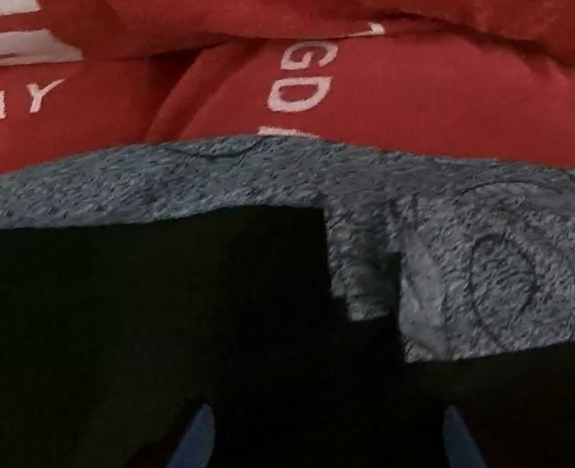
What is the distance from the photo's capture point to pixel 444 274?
116 millimetres

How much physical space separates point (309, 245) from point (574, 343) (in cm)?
9.8

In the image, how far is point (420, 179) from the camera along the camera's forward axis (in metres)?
0.138

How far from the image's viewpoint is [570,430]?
9.5 cm

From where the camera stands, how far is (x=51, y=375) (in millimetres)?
137

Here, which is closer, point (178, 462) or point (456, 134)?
point (178, 462)

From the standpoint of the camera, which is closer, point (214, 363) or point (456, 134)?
point (214, 363)

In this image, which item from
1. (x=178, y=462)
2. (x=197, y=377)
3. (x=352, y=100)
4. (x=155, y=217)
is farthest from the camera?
(x=352, y=100)

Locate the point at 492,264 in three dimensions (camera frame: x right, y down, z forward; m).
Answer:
(0.063, 0.008, 0.116)

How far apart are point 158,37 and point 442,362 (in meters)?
0.232

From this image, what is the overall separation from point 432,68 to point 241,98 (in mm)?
106

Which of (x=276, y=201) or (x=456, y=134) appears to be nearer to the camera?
(x=276, y=201)

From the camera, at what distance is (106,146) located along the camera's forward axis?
22.4cm

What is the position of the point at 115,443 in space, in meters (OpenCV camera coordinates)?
(-0.062, 0.070, 0.121)

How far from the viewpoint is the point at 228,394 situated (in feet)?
0.406

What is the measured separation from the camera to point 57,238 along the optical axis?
16.3 cm

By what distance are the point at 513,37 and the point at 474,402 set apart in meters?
0.220

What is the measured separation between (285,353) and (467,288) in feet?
0.198

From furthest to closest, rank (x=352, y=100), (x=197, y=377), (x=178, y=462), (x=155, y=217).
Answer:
(x=352, y=100), (x=155, y=217), (x=197, y=377), (x=178, y=462)

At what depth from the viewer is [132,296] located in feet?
0.482

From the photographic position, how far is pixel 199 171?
156mm

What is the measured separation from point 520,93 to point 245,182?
0.163 meters

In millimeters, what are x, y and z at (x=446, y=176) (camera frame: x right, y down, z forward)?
(56, -22, 138)
